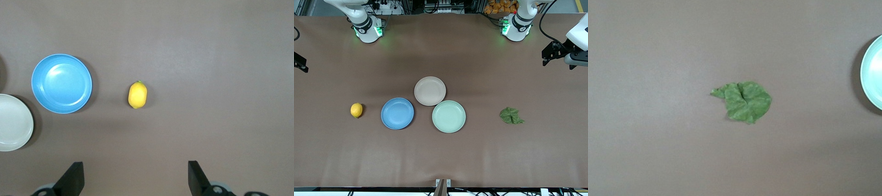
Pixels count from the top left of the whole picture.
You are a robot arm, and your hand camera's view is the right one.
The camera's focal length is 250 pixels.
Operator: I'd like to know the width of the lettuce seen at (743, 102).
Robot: 4.1 inches.
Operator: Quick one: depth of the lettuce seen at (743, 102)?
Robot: 23.9 inches.
